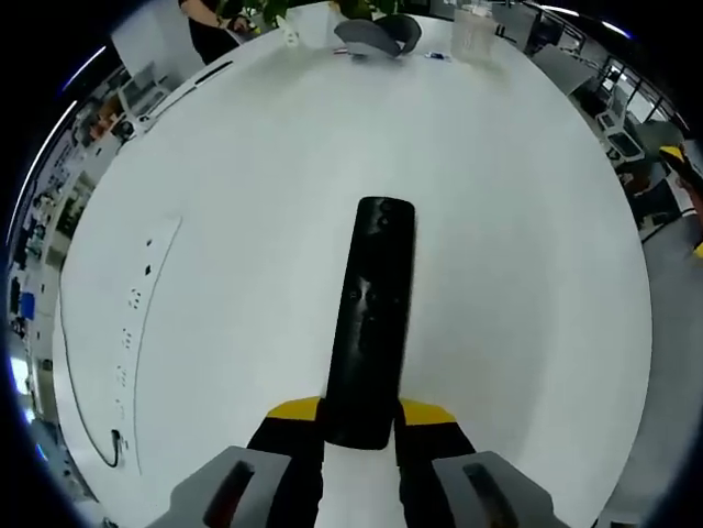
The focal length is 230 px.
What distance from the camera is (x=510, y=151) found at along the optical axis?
0.588 ft

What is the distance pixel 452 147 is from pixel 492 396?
207 mm

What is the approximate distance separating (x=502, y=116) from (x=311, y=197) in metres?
0.267

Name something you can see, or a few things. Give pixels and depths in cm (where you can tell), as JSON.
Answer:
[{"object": "white table", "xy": [516, 242], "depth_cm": 15.0}, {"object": "white power strip", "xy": [142, 319]}, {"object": "black remote control", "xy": [371, 319], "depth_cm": 11.7}, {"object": "clear container", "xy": [475, 31]}]

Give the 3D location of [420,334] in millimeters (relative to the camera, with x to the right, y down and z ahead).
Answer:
(34, 31, 136)

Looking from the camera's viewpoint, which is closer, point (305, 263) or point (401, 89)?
point (305, 263)

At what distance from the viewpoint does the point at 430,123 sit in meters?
0.189

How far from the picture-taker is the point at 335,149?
0.180 m

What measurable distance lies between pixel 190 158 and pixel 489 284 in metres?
0.343

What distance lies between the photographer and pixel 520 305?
137 mm

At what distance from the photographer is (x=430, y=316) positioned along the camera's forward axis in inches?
5.45

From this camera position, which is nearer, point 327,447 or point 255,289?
point 327,447

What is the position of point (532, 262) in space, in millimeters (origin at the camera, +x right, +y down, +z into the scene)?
(131, -17, 145)

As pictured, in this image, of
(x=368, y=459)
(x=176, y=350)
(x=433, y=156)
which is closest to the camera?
(x=368, y=459)

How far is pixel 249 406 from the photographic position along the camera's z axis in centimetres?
12.6

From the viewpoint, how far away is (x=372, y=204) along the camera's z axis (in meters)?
0.132

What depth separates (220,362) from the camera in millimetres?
134

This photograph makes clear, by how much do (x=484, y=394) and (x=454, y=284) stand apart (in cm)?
7.6
